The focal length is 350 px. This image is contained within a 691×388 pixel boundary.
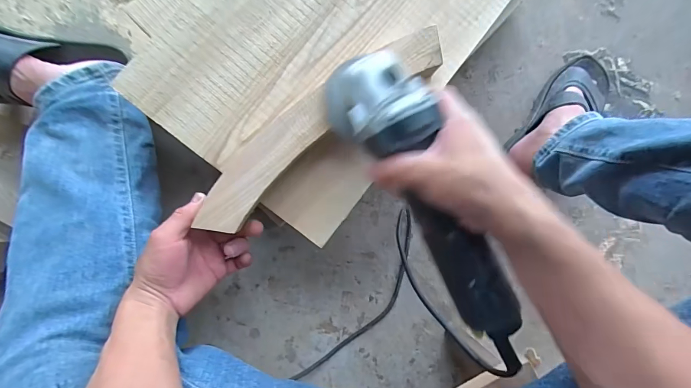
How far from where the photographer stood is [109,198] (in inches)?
15.41

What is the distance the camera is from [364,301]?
1.837 ft

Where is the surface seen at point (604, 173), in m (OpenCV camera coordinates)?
(0.299, -0.023, 0.402)

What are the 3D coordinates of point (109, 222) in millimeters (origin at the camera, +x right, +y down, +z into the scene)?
(-253, 31, 374)

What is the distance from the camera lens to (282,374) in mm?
546

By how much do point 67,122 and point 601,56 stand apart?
32.72 inches

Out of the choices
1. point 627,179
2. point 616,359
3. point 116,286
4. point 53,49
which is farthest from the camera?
point 53,49

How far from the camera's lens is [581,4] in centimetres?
61.6

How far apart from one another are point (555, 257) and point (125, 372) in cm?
32.7

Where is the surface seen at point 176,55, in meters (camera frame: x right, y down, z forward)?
(-0.195, -0.160, 0.400)

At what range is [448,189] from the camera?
0.848 feet

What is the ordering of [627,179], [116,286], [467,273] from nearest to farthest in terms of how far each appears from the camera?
1. [467,273]
2. [116,286]
3. [627,179]

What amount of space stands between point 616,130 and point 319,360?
504 millimetres

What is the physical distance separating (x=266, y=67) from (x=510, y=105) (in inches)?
16.63

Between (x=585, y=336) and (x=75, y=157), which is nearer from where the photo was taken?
(x=585, y=336)

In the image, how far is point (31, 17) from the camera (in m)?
0.539

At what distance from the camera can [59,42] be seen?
0.467m

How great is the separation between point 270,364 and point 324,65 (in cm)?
45.2

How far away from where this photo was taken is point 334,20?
0.419 m

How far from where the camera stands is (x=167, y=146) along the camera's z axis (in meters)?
0.502

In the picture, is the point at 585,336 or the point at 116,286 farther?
the point at 116,286

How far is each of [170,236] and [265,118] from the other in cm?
16.4

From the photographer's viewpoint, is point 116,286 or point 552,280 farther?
point 116,286
